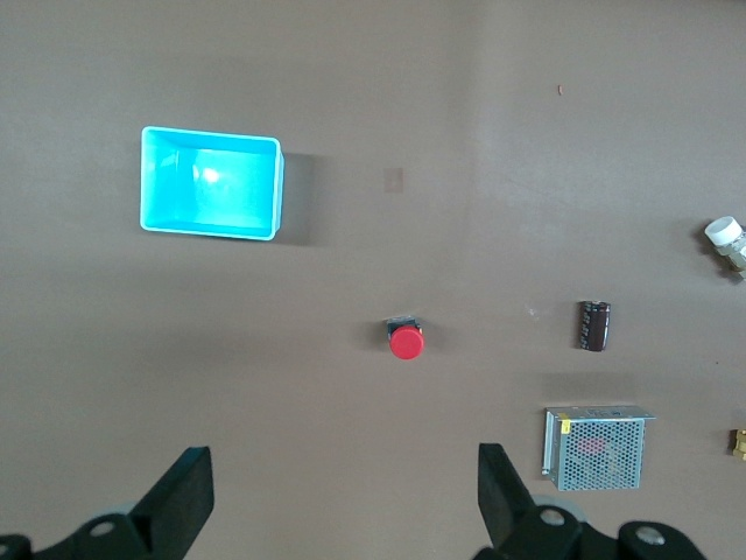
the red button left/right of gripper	right
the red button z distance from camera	51.5 cm
